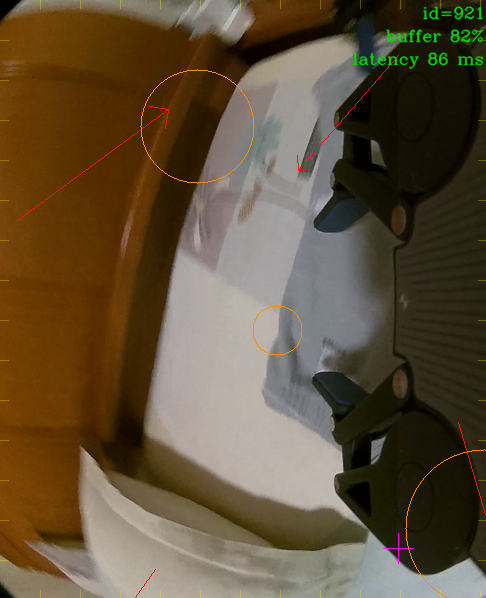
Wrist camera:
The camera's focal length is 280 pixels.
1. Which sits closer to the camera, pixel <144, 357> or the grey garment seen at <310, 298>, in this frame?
Between pixel <144, 357> and the grey garment seen at <310, 298>, the one more in the foreground is the grey garment seen at <310, 298>.
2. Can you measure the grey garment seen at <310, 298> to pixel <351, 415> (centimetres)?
A string stretched from the grey garment seen at <310, 298> to pixel <351, 415> would measure 9.8 cm.
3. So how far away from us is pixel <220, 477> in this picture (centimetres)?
In this image, the depth of pixel <220, 477> is roughly 26.2 cm.
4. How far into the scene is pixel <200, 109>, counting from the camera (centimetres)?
The distance from the camera to pixel <200, 109> is 29.3 cm.
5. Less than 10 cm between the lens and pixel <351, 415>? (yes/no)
yes
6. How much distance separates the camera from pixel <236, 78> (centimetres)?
Pixel <236, 78> has a depth from the camera of 29.2 cm.
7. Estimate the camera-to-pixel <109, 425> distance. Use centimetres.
Pixel <109, 425> is at a depth of 37.8 cm.
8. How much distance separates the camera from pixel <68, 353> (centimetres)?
In camera coordinates, pixel <68, 353> has a depth of 31.7 cm.
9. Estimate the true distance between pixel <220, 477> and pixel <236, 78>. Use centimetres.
The 3D distance between pixel <220, 477> and pixel <236, 78> comes to 50.3 cm.
